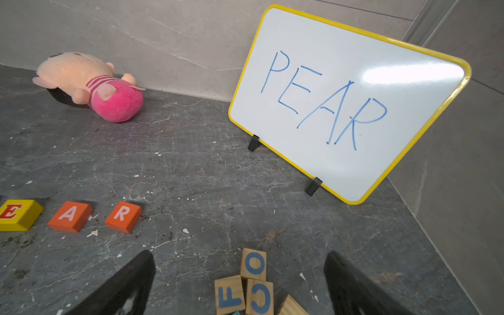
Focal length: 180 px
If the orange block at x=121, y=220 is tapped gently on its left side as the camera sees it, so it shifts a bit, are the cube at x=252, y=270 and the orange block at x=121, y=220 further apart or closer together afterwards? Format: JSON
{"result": "closer together"}
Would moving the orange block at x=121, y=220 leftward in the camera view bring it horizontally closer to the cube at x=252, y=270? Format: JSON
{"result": "no"}
